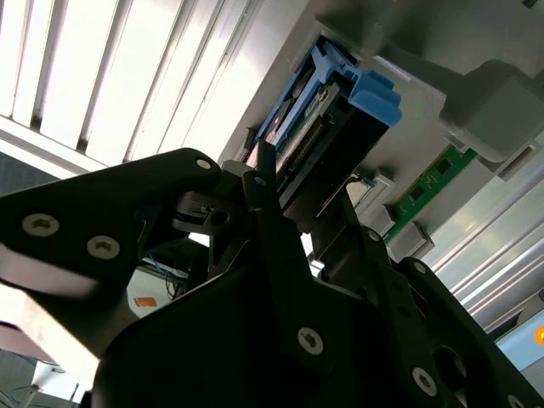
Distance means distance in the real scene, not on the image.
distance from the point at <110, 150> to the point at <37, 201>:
0.245 m
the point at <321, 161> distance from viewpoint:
0.120 m
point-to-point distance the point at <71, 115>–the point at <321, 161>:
0.248 m
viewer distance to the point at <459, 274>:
0.351 m
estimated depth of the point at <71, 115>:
0.277 m
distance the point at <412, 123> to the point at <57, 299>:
0.260 m
